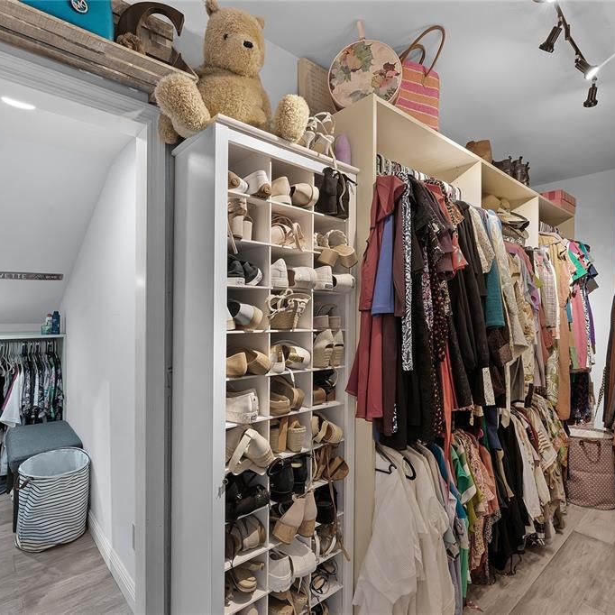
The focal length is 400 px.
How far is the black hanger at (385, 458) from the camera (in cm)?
167.5
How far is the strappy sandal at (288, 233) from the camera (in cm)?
145.5
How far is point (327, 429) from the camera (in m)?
1.56
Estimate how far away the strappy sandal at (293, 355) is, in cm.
146.6
